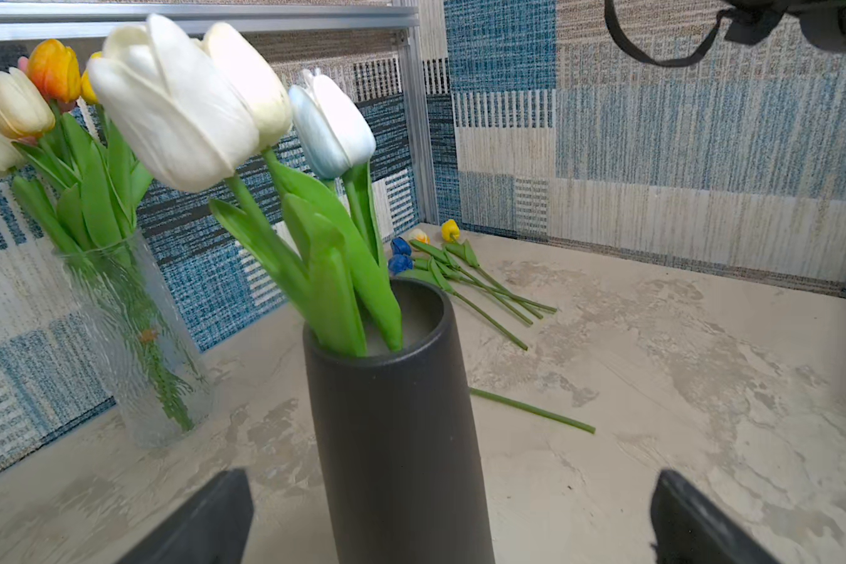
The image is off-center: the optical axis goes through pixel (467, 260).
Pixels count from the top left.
**Give the 3D coordinates of the black vase relative to the camera origin, in centimetres, with the axis convention x right, y up, z forward.**
[-2.2, -7.6, 18.3]

